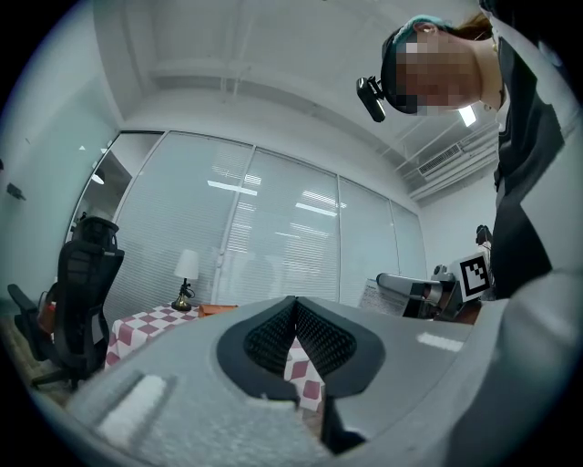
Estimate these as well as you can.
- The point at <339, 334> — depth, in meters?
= 0.067
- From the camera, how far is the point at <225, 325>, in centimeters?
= 6.6
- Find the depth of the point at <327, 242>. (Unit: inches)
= 53.5
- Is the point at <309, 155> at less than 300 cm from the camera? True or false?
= True
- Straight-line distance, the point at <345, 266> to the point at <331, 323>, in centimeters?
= 141.1
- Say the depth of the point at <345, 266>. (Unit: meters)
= 1.349
